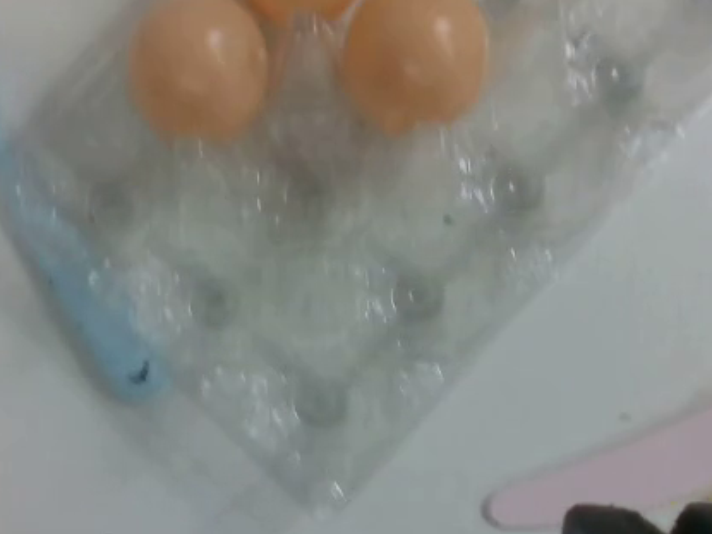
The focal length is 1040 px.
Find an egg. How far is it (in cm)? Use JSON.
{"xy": [199, 64], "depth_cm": 32.7}
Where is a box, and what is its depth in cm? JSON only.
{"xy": [397, 282], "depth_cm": 36.0}
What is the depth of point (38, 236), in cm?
37.4
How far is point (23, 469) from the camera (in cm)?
37.3
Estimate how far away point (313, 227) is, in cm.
36.1
